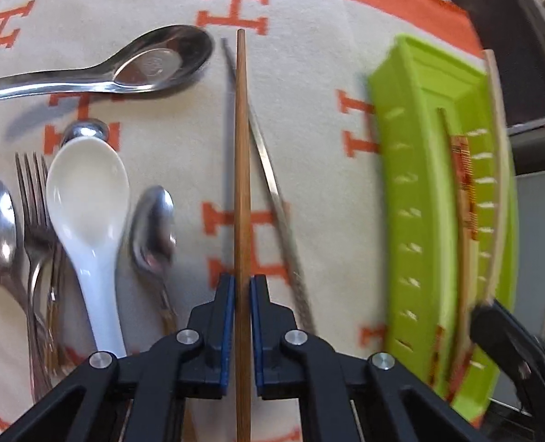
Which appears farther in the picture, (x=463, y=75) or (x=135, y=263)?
(x=463, y=75)

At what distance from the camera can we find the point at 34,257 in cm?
10.5

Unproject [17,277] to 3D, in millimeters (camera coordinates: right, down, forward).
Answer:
(-131, 32, 101)

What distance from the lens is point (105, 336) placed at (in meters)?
0.102

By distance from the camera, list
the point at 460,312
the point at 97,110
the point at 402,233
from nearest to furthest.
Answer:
the point at 97,110 → the point at 402,233 → the point at 460,312

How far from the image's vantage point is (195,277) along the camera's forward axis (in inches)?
5.26

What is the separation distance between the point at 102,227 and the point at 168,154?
48 mm

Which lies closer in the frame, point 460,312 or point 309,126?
point 309,126

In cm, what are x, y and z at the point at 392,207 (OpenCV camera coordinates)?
(7.0, -0.7, 15.6)

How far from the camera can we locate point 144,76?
0.119 meters

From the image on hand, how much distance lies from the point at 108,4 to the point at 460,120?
27.3 cm

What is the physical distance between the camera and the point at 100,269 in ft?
0.342

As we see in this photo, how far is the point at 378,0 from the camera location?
18.1 centimetres

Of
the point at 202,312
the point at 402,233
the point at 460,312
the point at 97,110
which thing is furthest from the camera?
the point at 460,312

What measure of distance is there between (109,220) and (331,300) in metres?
0.123

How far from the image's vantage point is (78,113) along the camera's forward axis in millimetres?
114

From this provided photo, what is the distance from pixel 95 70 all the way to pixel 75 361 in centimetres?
15.7

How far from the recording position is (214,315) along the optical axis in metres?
0.091

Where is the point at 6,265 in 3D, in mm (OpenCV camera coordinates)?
(-136, 27, 98)

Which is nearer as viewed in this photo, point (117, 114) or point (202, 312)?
point (202, 312)

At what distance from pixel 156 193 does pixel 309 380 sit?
10.2 centimetres

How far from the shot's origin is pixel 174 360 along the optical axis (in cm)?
6.9

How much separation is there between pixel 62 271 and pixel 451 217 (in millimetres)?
256
